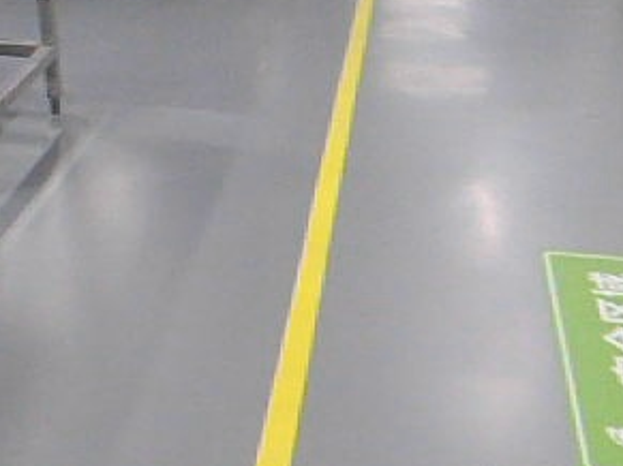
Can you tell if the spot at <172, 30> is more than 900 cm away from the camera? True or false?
false
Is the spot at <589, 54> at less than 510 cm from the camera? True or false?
true
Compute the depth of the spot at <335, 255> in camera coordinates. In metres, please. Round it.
2.36
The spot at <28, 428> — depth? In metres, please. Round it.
1.74
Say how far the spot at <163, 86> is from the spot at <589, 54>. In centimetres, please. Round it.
148
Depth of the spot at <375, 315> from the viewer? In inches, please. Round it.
84
